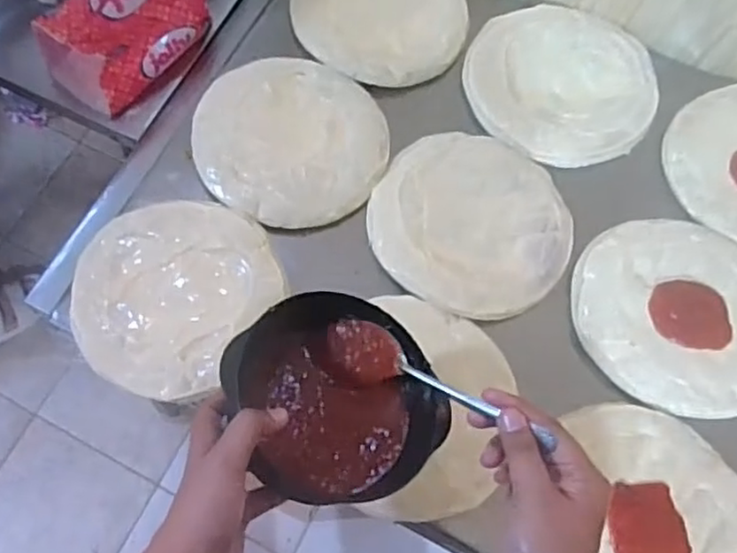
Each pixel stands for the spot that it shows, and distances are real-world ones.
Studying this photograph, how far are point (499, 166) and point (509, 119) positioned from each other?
0.058 m

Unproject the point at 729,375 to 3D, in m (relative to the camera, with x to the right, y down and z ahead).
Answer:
(0.325, 0.093, 0.675)

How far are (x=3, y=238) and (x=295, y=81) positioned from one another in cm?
110.8

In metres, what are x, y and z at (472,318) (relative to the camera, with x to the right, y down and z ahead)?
(0.095, 0.041, 0.671)

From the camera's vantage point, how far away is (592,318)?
68.2 cm

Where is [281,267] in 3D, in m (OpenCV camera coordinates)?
(-0.091, -0.008, 0.657)

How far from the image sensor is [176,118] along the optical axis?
0.740m

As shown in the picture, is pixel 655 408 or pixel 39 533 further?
pixel 39 533

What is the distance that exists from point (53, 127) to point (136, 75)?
39.62 inches

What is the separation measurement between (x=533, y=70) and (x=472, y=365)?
1.234ft

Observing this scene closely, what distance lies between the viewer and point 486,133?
0.771 meters

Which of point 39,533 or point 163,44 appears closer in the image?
point 163,44

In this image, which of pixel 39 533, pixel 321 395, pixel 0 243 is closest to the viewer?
pixel 321 395

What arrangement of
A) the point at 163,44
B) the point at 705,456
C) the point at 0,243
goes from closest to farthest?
the point at 705,456 → the point at 163,44 → the point at 0,243

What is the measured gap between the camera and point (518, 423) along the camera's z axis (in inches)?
17.44

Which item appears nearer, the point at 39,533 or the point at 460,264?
the point at 460,264

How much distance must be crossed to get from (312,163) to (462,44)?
0.813 ft

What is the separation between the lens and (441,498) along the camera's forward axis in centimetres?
59.0

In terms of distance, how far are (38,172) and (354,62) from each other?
44.07 inches

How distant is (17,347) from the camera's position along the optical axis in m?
1.345

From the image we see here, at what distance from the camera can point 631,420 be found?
0.645 meters

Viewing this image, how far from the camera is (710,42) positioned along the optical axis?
2.684ft

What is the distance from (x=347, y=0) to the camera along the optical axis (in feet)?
2.589
